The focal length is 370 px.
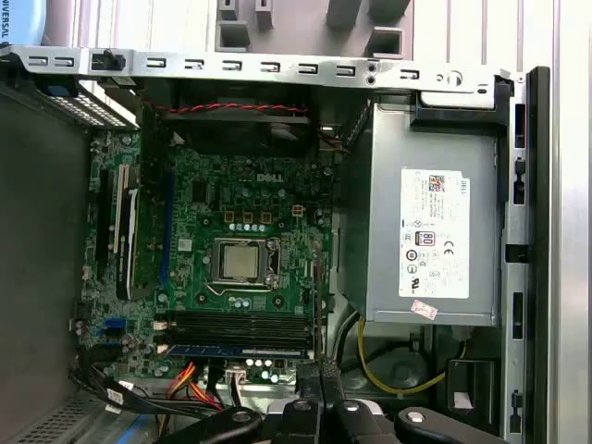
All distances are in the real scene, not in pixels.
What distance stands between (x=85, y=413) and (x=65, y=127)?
0.257m

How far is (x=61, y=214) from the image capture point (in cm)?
32.9

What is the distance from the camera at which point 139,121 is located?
29.7cm

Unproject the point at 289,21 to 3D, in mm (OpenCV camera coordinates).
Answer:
(-5, -214, 382)

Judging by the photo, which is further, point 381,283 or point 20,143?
point 20,143

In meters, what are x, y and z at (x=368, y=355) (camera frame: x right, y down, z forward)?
(0.075, 0.130, 0.367)

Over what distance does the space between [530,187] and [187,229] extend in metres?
0.287

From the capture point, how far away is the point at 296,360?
1.159 feet

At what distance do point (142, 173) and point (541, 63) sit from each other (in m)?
0.416

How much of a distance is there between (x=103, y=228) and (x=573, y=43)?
0.523m

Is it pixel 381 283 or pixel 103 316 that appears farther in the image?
pixel 103 316

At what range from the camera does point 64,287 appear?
336 millimetres

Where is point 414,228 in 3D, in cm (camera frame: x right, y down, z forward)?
(7.3, 0.2, 22.3)

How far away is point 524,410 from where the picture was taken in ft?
0.681

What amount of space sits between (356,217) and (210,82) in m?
0.138

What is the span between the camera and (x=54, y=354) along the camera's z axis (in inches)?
12.78

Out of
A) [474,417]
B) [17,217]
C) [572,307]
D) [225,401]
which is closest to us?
[572,307]

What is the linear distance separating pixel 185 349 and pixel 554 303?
288mm

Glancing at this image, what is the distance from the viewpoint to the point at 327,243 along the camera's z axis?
14.37 inches

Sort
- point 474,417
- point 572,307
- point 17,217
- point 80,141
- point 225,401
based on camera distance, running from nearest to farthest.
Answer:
point 572,307
point 474,417
point 17,217
point 225,401
point 80,141

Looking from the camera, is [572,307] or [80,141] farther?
[80,141]

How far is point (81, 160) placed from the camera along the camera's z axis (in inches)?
14.06

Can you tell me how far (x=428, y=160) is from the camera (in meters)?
0.225
